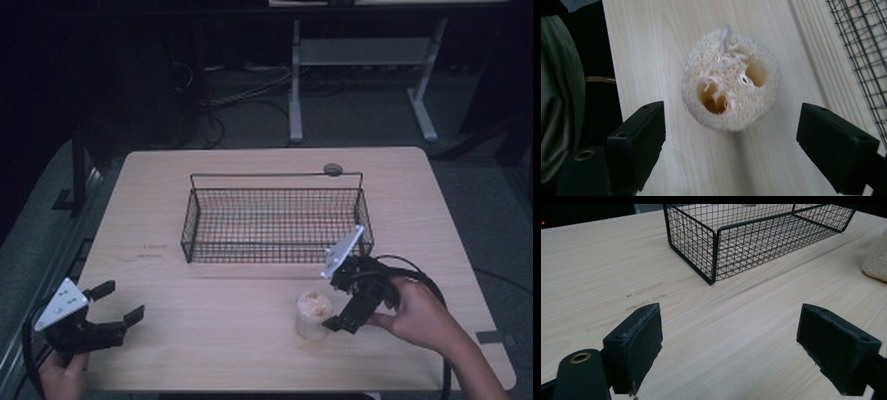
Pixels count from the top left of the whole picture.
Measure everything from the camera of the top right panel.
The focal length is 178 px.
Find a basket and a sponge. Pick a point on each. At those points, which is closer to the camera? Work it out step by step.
Basket: pixel (863, 49), depth ≈ 17.8 cm
Sponge: pixel (730, 92), depth ≈ 10.6 cm
Compare the depths: 10.6 < 17.8
Closer: sponge
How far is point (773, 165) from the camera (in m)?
0.172
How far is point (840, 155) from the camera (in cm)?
6.9
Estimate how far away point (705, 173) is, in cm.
17.7
